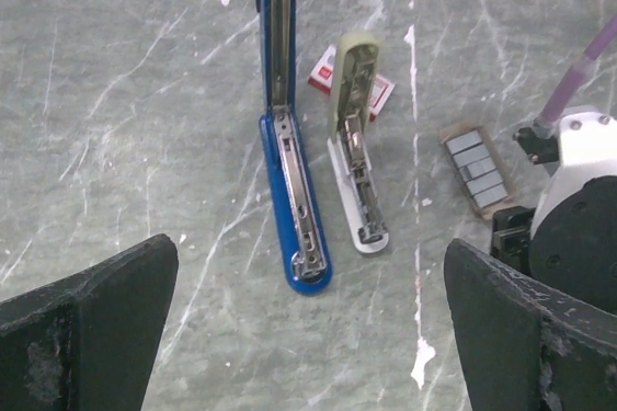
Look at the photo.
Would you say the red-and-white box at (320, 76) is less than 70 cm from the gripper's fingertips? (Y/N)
Y
